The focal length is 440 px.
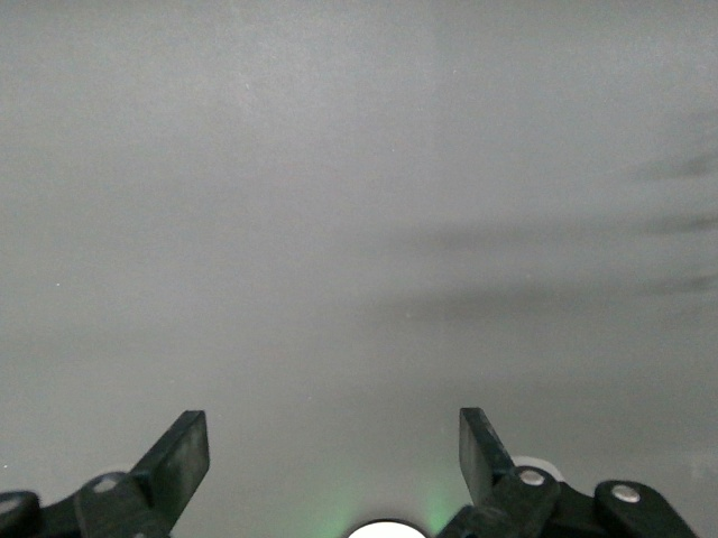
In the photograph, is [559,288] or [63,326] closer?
[559,288]

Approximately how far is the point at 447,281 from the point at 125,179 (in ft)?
1.350

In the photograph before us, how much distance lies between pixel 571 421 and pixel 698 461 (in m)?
0.195

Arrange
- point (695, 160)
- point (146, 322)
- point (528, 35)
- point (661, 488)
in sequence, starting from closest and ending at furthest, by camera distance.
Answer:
point (528, 35) → point (695, 160) → point (146, 322) → point (661, 488)

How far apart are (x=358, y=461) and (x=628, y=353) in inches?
15.74

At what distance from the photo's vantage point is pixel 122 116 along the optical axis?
49.7cm

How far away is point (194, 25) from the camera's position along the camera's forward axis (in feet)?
1.530

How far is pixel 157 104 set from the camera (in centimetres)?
49.3

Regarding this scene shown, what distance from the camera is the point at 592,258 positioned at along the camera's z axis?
0.530 metres

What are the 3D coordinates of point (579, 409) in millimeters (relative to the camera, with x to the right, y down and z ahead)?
(299, 187, 595)

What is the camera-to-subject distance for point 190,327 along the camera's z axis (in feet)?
1.893

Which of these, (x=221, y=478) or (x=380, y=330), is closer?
(x=380, y=330)

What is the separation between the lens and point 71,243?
1.792ft

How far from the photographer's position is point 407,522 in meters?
0.667

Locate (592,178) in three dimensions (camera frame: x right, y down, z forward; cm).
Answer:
(26.7, -11.0, 50.1)

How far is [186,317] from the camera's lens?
0.572 meters

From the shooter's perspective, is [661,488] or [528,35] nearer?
[528,35]

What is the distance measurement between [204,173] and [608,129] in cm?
46.6

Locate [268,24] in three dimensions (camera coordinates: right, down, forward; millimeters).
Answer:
(-101, -269, 463)

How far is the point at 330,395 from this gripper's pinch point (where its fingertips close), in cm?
45.1

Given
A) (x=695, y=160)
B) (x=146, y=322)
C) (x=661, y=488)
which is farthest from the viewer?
(x=661, y=488)

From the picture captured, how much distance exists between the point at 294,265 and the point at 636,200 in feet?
1.365

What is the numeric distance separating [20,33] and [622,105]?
26.22 inches

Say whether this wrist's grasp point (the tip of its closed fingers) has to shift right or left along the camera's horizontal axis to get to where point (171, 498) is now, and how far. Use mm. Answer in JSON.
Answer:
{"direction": "left", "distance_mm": 44}

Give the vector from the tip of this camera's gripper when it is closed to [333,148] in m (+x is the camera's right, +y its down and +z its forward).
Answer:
(-0.023, -0.207, 0.336)

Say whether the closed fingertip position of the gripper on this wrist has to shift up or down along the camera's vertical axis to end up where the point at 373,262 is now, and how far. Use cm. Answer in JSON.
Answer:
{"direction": "up", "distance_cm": 7.6}

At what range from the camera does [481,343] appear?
1.868 ft
